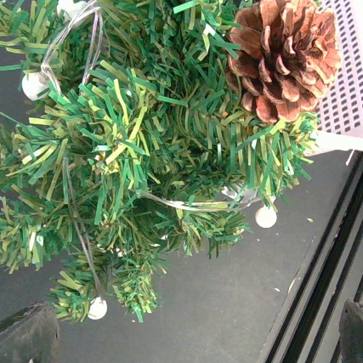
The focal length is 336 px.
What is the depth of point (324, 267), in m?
0.433
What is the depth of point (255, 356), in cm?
36.4
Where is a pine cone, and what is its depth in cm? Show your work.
Position in the image: (283, 56)
Endpoints: (229, 62), (339, 62)
Size in pixels = 339 - 229 = 110 px
Physical size ≈ 4.0 cm
Distance = focal length * physical size / size in pixels = 336 * 4.0 / 110 = 12.2 cm
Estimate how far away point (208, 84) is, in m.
0.132
